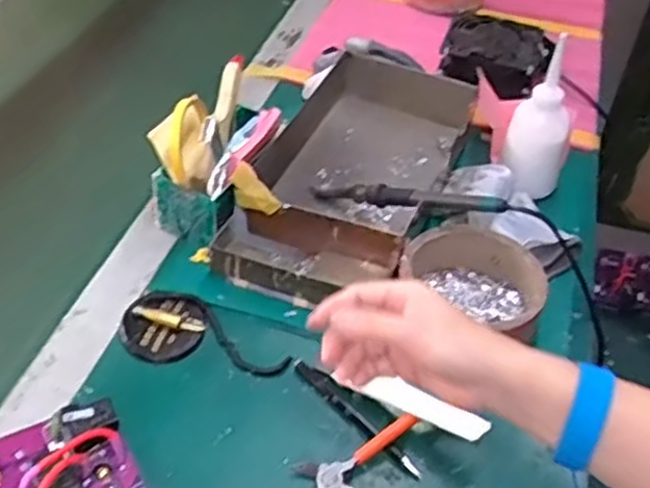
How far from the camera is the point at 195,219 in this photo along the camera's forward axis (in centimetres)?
69.9

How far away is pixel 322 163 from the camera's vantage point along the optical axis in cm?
80.3

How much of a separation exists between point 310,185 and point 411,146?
0.143m

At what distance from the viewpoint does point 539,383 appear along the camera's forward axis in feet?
1.354

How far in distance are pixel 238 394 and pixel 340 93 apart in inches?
16.28

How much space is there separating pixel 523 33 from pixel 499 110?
0.211 metres

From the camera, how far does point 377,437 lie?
570mm

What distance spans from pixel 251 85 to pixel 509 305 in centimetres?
43.7

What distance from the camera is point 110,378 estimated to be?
1.972 feet

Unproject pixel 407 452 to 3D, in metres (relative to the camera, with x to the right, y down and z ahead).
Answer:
(0.063, 0.159, 0.578)

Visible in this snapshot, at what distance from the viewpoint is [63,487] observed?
454 millimetres

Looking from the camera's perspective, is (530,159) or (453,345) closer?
(453,345)

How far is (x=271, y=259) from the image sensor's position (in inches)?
27.60

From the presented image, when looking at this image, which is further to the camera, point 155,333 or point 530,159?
point 530,159

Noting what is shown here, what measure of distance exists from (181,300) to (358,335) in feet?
0.872

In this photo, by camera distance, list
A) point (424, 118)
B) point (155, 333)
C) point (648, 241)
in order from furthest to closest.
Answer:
point (648, 241)
point (424, 118)
point (155, 333)

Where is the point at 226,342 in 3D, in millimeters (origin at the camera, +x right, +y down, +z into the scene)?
(-83, 83, 639)

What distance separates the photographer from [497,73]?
3.036 feet

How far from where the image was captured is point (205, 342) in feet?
2.078

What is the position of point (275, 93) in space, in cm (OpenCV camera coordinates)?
(-6.1, -18.4, 92.4)

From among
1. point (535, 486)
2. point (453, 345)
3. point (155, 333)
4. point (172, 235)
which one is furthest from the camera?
point (172, 235)

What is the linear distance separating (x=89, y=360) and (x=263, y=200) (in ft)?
0.650

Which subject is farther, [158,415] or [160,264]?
[160,264]
